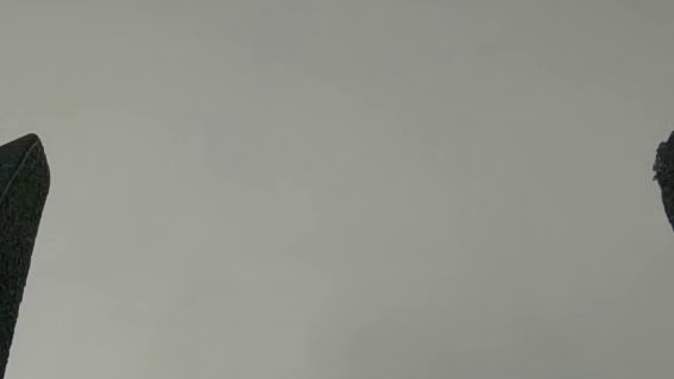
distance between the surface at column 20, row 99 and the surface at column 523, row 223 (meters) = 0.217
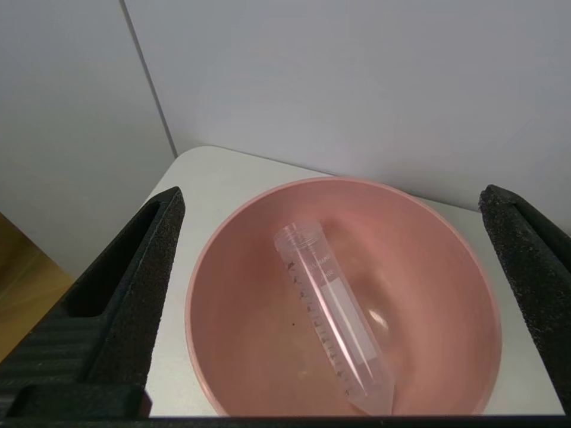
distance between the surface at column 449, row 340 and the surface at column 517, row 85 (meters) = 0.151
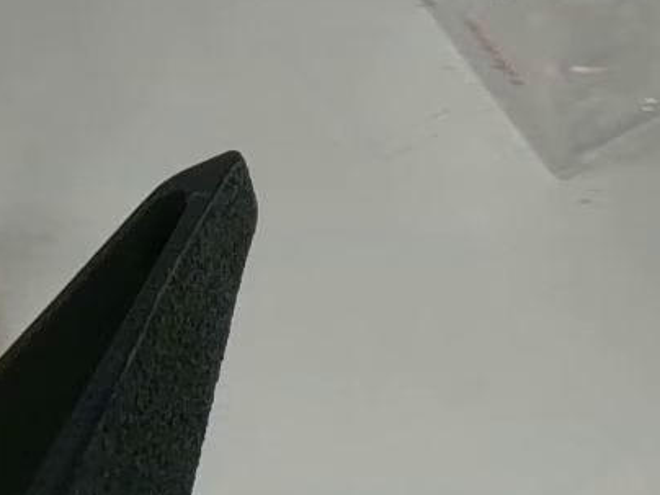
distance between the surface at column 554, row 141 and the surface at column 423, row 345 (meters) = 0.080
